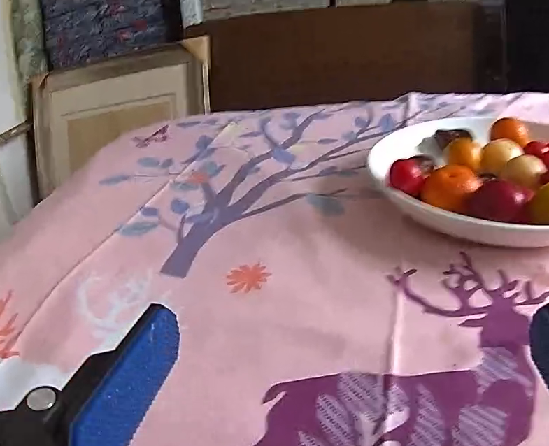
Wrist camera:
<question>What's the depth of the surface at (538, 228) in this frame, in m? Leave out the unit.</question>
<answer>0.242</answer>
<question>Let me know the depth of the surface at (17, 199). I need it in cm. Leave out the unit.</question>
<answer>132.3</answer>
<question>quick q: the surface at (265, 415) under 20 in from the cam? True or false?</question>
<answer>true</answer>
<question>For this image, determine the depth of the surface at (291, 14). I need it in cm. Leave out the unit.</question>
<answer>113.5</answer>
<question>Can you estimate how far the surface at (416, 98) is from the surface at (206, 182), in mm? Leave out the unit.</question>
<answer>381</answer>
